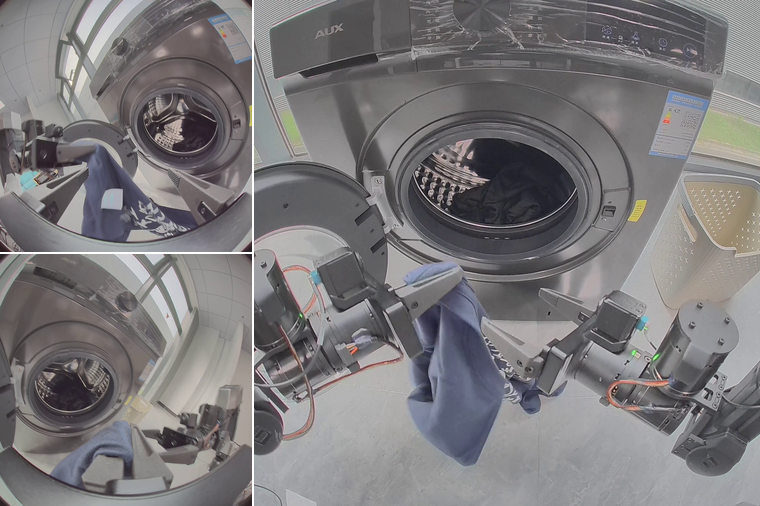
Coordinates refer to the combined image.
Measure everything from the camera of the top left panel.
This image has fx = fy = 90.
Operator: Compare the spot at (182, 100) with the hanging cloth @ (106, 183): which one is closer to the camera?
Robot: hanging cloth @ (106, 183)
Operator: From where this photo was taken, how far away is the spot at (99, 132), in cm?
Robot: 35.5
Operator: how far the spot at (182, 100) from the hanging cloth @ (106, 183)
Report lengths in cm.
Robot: 50.3
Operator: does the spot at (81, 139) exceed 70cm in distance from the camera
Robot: no
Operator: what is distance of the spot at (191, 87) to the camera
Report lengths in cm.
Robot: 15.7
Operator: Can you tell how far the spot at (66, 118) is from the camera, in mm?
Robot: 3250
